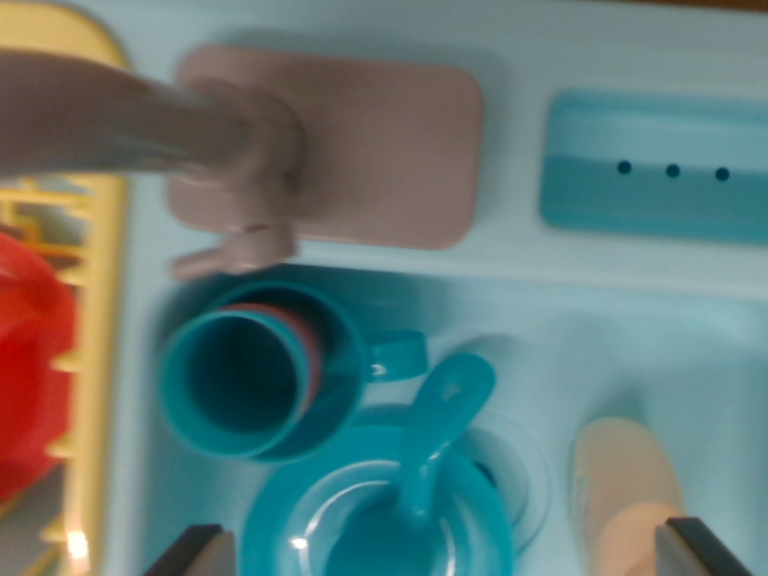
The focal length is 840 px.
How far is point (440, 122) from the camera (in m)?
0.220
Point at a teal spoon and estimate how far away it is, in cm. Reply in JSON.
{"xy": [389, 540], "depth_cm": 28.6}
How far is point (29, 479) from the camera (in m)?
0.290
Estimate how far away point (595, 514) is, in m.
0.246
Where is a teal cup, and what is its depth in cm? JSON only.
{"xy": [235, 374], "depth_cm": 27.6}
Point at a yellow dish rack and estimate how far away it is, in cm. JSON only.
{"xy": [32, 25], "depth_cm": 23.6}
